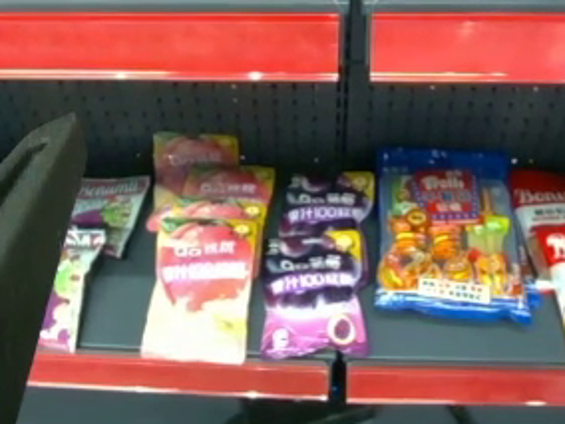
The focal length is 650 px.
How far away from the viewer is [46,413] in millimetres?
1049

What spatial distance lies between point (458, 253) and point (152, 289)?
0.34 m

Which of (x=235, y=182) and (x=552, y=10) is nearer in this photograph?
(x=552, y=10)

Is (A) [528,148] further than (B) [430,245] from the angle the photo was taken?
Yes

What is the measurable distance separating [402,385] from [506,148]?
1.121ft

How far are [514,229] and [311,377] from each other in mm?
282

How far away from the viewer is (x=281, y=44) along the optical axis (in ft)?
1.24

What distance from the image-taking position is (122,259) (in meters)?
0.78

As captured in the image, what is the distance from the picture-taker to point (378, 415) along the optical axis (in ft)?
3.35

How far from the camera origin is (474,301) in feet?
2.22

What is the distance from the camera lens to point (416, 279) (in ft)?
2.27

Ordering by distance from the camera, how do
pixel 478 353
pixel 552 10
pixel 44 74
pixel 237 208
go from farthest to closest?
1. pixel 237 208
2. pixel 478 353
3. pixel 44 74
4. pixel 552 10

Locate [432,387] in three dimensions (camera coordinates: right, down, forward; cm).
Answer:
(15.3, 17.7, 67.0)

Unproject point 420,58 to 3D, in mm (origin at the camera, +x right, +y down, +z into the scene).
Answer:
(81, -89, 374)

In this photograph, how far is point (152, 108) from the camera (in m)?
0.83

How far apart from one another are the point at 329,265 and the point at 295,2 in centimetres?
40.2

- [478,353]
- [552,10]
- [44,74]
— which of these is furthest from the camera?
[478,353]

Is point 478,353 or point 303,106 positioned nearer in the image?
point 478,353

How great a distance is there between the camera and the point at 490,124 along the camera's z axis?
0.80m

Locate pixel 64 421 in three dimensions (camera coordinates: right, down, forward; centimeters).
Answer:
(-33.8, 32.5, 104.1)

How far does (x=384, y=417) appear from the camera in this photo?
40.15 inches

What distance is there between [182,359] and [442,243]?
306mm

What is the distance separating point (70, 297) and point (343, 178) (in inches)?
13.64
